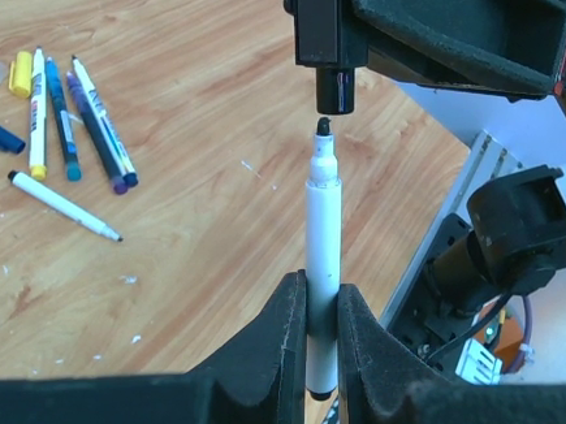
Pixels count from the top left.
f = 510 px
Operator: In three-dimensional space, how far apart are the surface at (431, 407) and the surface at (424, 113)?
Robot: 664 mm
Operator: the surface at (224, 134) vs the surface at (515, 130), which is further away
Robot: The surface at (515, 130)
Operator: Judging from the image, how far is the surface at (515, 130) from the surface at (104, 160)?
Robot: 544 mm
Operator: In this picture, how far from the camera is the surface at (104, 160)?
Robot: 398 mm
Operator: What distance separates the surface at (523, 321) from the camera?
Robot: 506 mm
Operator: Measure the surface at (444, 160) to the surface at (523, 321), straight line.
Robot: 218 mm
Operator: Of the two, the surface at (431, 407) and the surface at (424, 113), which one is farther back?
Robot: The surface at (424, 113)
